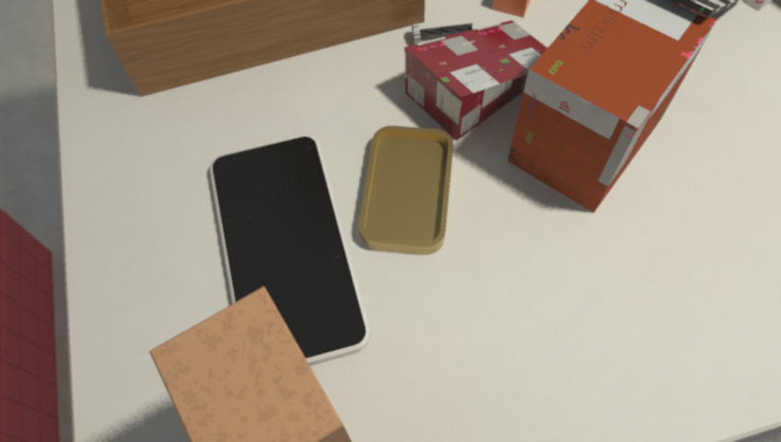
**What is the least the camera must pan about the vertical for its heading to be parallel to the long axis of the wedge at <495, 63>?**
53°

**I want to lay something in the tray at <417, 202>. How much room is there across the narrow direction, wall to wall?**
4.5 centimetres

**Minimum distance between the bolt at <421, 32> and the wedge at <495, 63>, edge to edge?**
0.7 centimetres

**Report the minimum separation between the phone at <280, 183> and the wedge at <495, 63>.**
7.0 centimetres

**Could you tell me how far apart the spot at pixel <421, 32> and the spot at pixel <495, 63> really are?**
6.5 centimetres

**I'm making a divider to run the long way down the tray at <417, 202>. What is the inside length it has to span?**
7.7 centimetres

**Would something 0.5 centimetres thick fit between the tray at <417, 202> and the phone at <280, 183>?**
Yes

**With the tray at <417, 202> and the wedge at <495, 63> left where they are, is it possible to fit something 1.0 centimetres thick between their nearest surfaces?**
No

